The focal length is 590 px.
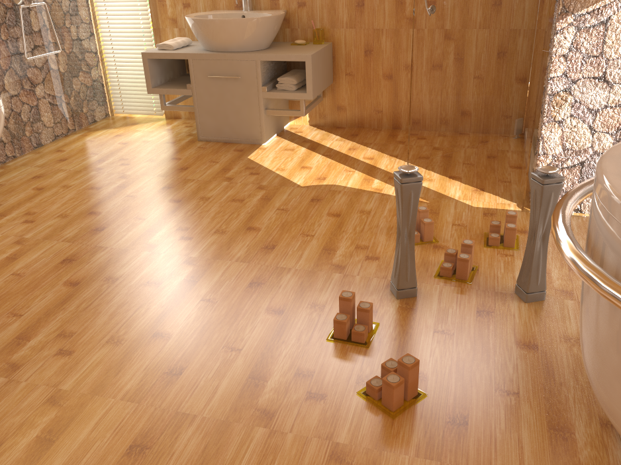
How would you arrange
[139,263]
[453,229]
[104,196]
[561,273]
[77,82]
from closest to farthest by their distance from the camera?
[561,273]
[139,263]
[453,229]
[104,196]
[77,82]

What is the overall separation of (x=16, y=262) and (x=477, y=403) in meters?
1.91

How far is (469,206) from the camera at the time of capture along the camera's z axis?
2.81m

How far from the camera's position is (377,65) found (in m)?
3.86

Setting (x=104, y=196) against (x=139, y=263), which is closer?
(x=139, y=263)

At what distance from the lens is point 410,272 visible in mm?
2059

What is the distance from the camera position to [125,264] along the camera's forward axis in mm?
2401

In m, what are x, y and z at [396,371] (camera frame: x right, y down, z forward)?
(0.24, 0.39, 1.65)

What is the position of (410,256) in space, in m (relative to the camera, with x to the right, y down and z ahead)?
(0.35, 0.08, 2.04)

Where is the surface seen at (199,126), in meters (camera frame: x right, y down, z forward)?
(-0.73, -0.70, 3.87)

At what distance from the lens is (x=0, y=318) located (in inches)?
81.6

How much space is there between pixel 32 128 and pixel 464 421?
3346 millimetres

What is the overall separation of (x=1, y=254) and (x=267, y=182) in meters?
1.32

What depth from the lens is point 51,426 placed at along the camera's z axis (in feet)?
5.21

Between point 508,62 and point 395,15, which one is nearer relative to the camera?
point 508,62

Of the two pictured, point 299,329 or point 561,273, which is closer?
point 299,329

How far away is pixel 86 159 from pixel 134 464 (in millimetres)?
2604

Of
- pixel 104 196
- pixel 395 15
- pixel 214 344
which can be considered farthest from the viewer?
pixel 395 15

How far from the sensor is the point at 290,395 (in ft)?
5.46

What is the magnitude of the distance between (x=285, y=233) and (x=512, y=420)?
1329 millimetres

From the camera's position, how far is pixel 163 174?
132 inches

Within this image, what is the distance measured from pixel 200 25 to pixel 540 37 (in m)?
1.99

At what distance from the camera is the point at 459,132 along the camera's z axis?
11.2 feet
